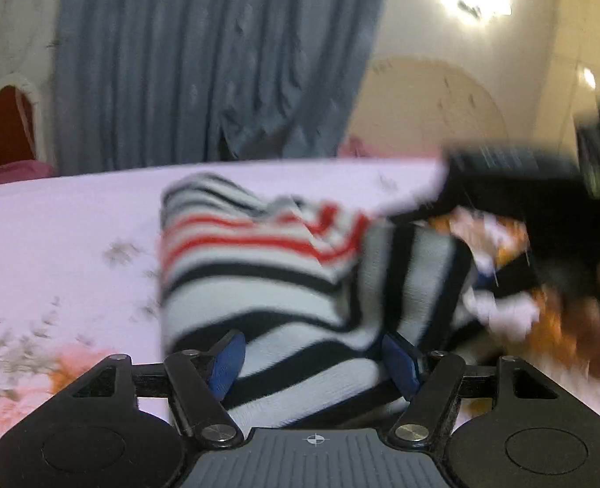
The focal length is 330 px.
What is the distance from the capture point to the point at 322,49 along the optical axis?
4.171 feet

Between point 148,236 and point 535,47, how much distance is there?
110.89 inches

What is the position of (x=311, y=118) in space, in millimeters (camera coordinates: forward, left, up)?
(1441, -49, 577)

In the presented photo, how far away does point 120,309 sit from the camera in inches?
9.30

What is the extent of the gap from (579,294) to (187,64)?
147.5cm

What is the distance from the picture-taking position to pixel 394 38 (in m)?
1.466

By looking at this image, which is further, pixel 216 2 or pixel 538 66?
pixel 538 66

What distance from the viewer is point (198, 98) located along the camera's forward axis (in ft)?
4.244

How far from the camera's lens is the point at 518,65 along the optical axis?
1755 millimetres

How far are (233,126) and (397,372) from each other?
144.0 centimetres

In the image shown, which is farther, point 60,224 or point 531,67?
point 531,67

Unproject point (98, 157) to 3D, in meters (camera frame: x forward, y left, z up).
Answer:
(1.242, 0.905, 0.394)

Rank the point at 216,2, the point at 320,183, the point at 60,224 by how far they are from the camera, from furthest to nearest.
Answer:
the point at 216,2
the point at 320,183
the point at 60,224

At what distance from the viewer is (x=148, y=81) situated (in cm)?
117.4

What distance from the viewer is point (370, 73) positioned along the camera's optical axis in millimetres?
1527

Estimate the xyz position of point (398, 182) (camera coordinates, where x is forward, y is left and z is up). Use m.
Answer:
(0.540, -0.167, 0.106)

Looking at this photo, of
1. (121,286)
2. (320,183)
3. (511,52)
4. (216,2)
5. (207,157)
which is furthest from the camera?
(511,52)

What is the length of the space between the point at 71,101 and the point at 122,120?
0.268 meters

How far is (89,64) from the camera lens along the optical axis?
3.362 feet

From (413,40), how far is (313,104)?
752mm

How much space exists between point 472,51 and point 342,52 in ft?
3.261

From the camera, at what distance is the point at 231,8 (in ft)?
3.647
